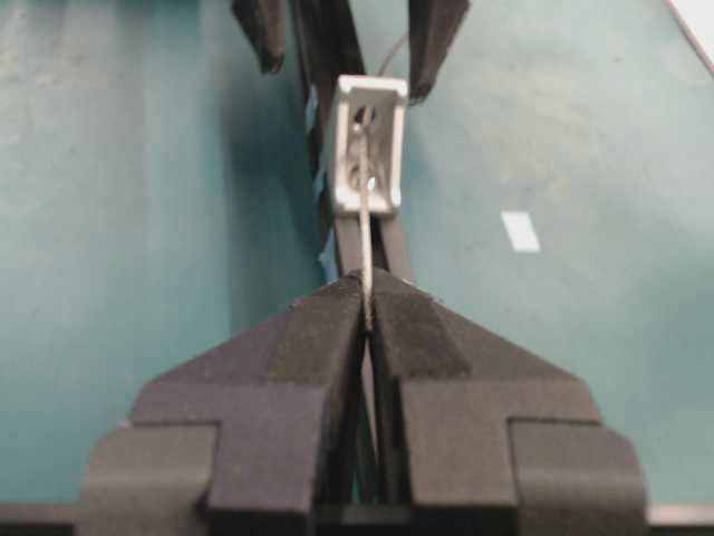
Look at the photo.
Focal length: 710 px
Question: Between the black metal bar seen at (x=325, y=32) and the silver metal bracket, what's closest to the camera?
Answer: The silver metal bracket

